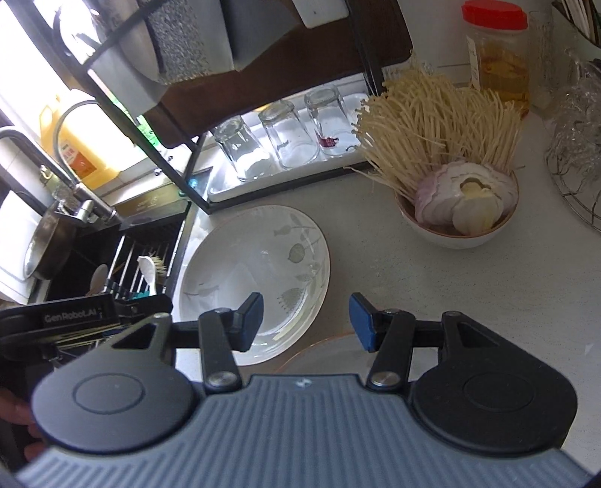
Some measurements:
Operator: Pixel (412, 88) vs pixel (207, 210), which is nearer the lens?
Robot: Pixel (412, 88)
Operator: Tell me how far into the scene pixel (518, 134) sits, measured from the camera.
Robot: Approximately 7.4 inches
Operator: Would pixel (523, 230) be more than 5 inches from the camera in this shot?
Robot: Yes
